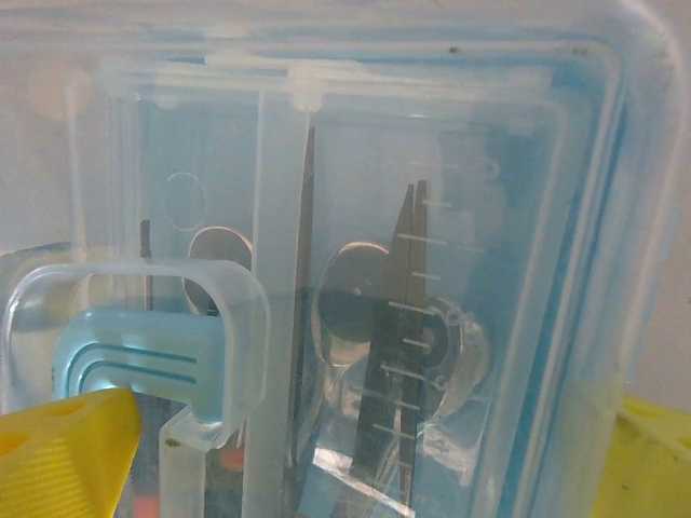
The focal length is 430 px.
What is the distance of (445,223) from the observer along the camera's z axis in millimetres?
103

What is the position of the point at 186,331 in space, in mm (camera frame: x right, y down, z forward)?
(-27, 13, 73)

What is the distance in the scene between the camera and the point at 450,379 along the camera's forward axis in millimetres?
98

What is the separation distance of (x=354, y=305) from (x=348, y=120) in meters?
0.050

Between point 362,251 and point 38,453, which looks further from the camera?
point 362,251

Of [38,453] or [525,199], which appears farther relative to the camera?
[525,199]

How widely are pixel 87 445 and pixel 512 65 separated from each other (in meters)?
0.123

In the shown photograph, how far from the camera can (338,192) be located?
111 millimetres

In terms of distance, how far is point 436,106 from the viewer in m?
0.108

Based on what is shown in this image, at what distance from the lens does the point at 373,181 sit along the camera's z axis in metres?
0.109

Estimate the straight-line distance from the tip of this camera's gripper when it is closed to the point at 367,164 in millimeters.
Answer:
61

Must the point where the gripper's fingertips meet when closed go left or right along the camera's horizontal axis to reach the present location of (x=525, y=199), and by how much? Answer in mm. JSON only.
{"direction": "right", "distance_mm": 42}

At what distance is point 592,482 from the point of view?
84mm

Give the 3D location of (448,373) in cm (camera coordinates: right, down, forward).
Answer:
(2.4, 2.7, 9.8)

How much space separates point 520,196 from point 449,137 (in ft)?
0.075

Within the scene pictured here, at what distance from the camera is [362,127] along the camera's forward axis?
112 mm

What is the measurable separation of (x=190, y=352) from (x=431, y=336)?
0.053 meters

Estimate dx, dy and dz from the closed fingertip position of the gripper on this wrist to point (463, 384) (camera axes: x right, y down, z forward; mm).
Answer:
(26, -5, 4)

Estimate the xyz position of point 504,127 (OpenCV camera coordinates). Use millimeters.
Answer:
(39, -32, 103)

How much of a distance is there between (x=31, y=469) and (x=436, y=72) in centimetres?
11.7

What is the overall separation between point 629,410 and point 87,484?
0.102m

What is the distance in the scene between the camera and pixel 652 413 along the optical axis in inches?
3.06

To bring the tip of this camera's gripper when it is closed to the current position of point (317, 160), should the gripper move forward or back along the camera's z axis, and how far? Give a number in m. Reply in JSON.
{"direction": "forward", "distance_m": 0.021}

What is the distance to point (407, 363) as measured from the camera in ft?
0.324
